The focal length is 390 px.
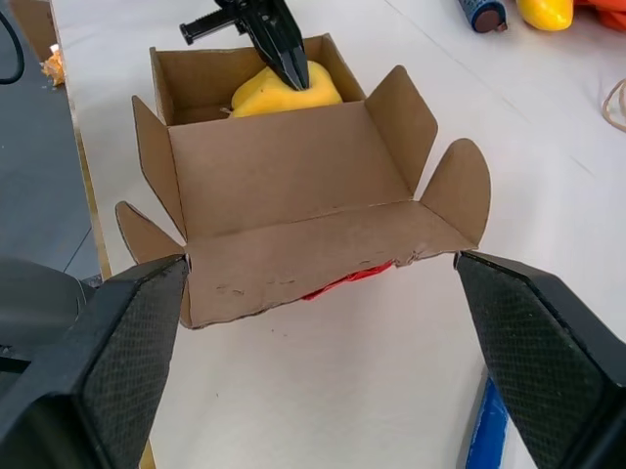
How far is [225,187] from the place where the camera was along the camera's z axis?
24.7cm

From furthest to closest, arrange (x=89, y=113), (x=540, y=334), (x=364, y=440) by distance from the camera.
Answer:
(x=89, y=113)
(x=364, y=440)
(x=540, y=334)

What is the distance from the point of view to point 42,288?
393mm

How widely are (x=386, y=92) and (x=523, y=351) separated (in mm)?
224

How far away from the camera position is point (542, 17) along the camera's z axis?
46.8cm

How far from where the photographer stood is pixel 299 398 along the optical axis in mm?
214

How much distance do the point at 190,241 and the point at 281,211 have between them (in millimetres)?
58

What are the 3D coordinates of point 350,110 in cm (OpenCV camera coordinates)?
(3.1, -8.9, 28.2)

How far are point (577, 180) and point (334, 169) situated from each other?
22.9 cm

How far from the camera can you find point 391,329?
0.242 metres

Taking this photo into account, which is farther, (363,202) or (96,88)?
(96,88)

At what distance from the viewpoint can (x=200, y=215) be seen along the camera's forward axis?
237 millimetres

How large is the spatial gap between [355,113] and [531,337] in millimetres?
236

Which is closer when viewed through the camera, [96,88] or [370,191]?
[370,191]

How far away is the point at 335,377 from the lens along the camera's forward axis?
0.222m

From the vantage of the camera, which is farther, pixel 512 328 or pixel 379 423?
pixel 379 423

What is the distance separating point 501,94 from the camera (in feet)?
1.319

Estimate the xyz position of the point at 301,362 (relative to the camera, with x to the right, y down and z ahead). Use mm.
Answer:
(-4, 76, 226)

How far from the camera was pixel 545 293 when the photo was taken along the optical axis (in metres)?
0.070

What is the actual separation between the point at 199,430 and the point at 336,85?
0.883 ft

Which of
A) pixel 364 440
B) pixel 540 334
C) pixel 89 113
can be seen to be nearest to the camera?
pixel 540 334

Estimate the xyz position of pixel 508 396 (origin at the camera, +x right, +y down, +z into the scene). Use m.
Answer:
(0.041, 0.034, 0.079)

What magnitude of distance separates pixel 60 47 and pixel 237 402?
40.2cm
